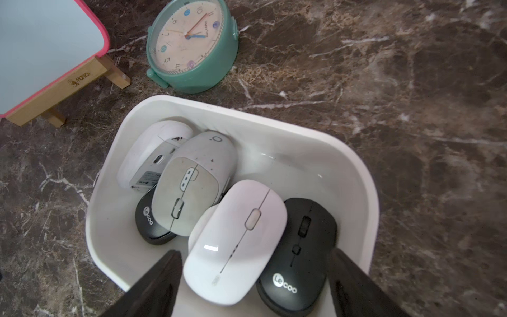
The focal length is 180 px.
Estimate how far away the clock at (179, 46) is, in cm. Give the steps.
Real size: about 12.8 cm
Opposite edges: (146, 46), (238, 46)
Size in the image = 238 - 146 = 92 px
Depth = focal length * real size / size in the image = 180 * 12.8 / 92 = 25.0 cm
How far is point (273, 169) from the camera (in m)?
0.200
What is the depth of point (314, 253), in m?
0.149
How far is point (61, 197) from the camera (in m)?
0.297
